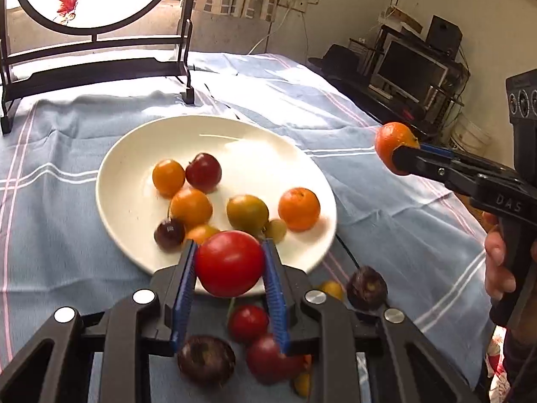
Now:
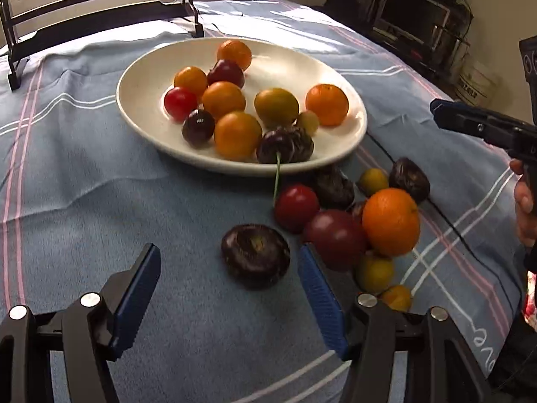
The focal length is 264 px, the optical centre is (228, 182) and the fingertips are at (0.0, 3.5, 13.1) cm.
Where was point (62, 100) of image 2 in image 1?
[47, 171]
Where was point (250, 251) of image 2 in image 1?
[200, 362]
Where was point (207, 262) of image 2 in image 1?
[166, 364]
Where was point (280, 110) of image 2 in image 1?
[250, 219]
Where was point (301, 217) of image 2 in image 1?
[250, 334]
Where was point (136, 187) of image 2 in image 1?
[109, 289]
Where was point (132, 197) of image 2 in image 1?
[105, 298]
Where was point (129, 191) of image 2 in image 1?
[103, 292]
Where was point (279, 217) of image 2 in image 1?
[231, 332]
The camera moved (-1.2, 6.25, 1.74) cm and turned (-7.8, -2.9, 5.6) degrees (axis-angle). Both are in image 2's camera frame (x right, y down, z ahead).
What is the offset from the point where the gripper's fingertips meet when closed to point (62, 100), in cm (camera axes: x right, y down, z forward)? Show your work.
Same point in image 1: (47, 171)
Lens distortion: too large to triangulate
Estimated depth: about 23.5 cm
Right of the camera: about -18.0 cm
Down from the camera: about -8.9 cm
From the fingertips = (right, down, depth) - fingertips = (-18.0, -8.9, 23.5) - (0.0, 3.5, 13.1) = (-18.0, -12.4, 10.4) cm
If I closed now, would that point be between the fingertips? no
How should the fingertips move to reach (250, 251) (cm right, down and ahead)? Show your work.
Same point in image 1: (200, 362)
Lens distortion: too large to triangulate
Estimated depth: about 14.6 cm
Right of the camera = (x - centre x) * depth / focal length = (250 - 228) * 14.6 / 264 = 1.2 cm
Down from the camera = (y - centre y) * depth / focal length = (251 - 182) * 14.6 / 264 = 3.8 cm
From the fingertips = (right, down, depth) - fingertips = (1.2, 3.8, 14.6) - (0.0, 3.5, 13.1) = (1.2, 0.3, 1.5) cm
If I closed now, would that point be between the fingertips? maybe
